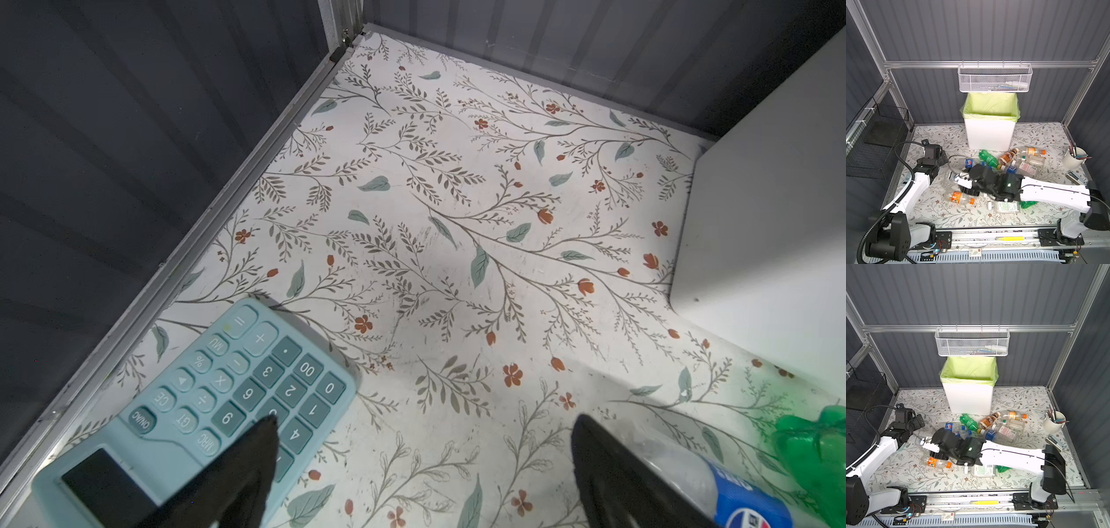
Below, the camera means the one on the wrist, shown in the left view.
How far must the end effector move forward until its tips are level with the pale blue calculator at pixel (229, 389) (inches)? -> 3.5 inches
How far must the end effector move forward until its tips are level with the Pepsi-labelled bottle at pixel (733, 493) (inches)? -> 1.2 inches
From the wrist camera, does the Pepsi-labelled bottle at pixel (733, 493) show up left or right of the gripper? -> right
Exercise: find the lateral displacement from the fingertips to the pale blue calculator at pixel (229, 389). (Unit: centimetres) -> left: 13.2 centimetres
